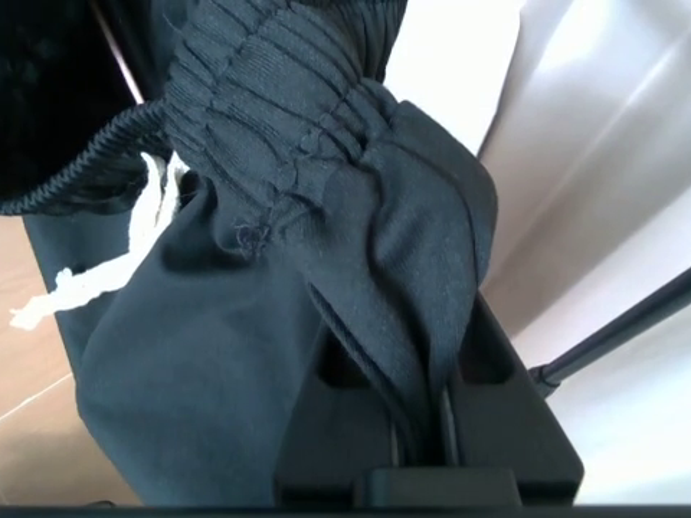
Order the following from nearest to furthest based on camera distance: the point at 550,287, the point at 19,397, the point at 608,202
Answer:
the point at 608,202 → the point at 550,287 → the point at 19,397

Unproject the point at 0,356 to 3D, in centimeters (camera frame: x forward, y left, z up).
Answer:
(108.6, 80.0, -22.6)

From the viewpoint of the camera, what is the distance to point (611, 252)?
1.705 ft

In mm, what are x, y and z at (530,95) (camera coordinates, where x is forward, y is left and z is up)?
(486, -198, 175)

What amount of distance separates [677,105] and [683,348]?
321mm

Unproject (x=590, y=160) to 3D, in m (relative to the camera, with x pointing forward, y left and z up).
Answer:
(0.551, -0.299, 0.120)

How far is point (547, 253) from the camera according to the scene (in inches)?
25.42

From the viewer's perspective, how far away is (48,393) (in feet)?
3.508

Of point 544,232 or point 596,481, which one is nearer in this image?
point 544,232

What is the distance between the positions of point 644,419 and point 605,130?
1.381 ft

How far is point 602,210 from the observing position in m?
0.533

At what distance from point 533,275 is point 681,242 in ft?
0.770

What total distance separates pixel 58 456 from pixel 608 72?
121.2 centimetres

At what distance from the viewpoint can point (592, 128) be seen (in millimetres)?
523

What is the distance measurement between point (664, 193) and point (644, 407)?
354mm

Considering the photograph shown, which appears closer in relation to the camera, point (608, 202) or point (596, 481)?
point (608, 202)

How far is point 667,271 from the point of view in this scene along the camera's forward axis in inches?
19.30

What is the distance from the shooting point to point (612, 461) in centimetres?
74.0

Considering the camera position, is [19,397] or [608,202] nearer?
[608,202]

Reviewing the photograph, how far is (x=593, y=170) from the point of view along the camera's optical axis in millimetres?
547

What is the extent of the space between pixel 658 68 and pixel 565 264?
255 mm

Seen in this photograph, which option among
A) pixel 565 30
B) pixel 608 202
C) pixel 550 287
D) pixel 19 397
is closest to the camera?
pixel 565 30

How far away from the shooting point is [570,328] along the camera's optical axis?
0.641 metres
